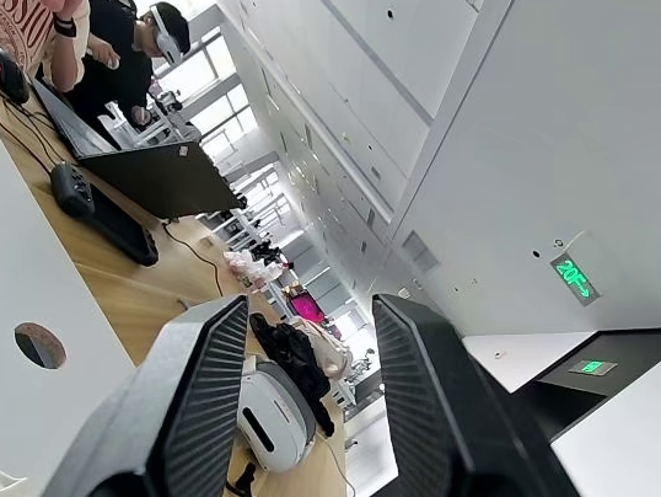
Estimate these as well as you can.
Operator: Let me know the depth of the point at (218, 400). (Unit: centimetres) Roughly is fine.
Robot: The depth is 7 cm.
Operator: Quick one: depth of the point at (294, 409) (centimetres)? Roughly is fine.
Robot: That's 60 cm.
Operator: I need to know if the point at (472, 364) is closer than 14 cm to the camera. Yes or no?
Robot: Yes
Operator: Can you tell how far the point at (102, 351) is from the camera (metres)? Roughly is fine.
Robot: It's 0.39 m away.
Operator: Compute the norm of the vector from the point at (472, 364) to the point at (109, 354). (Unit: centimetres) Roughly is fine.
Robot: The distance is about 44 cm.
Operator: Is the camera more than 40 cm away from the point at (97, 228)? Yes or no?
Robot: Yes
